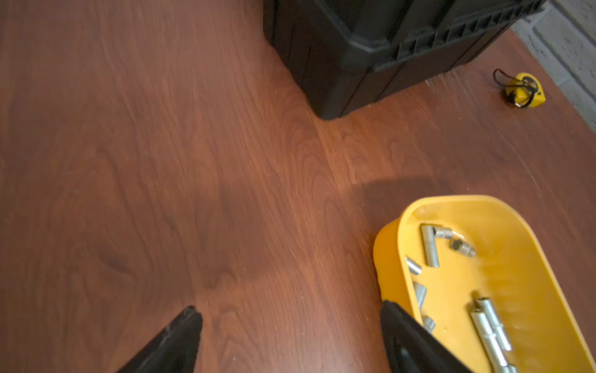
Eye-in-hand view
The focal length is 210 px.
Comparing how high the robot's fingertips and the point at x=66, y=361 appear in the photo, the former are higher.
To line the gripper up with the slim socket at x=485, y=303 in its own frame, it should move 8.6 in right and 5.0 in down.
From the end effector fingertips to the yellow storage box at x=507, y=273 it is 11.5 in.
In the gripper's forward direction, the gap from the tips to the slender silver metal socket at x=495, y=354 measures 2.4 in.
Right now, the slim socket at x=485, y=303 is 10.6 in from the gripper tips.
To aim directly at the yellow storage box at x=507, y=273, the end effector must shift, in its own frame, down.
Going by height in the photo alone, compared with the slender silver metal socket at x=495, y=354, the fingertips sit higher.
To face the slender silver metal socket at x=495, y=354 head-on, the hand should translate 8.5 in right and 6.3 in down.
